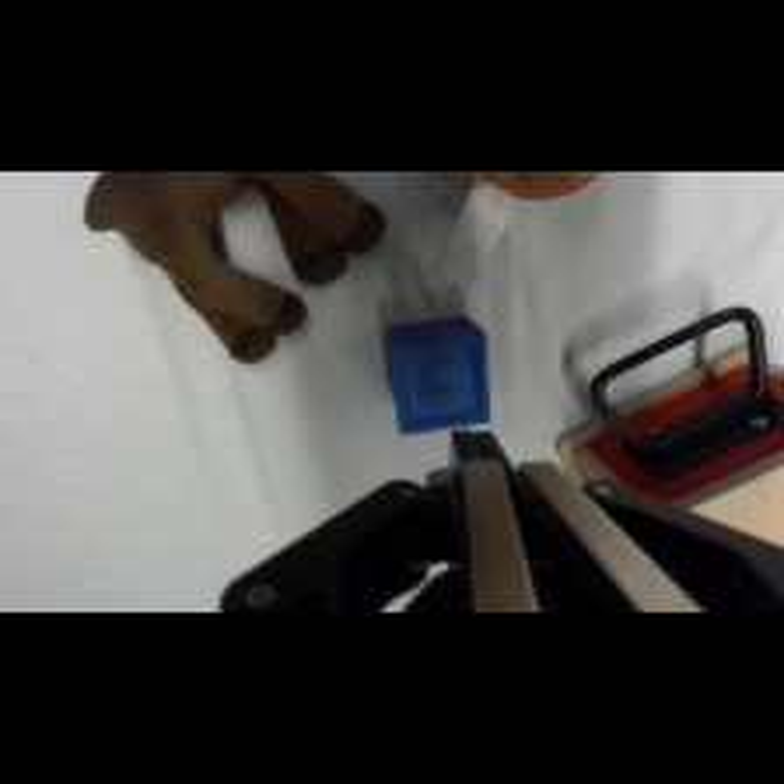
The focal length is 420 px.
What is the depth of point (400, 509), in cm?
10.3
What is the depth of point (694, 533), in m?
0.089
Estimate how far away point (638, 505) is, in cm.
10.0
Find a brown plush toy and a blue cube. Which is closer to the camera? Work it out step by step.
Brown plush toy: at (190, 243), depth: about 22.0 cm
Blue cube: at (435, 376), depth: about 24.8 cm
Compare the depths: 22.0 < 24.8
Answer: brown plush toy
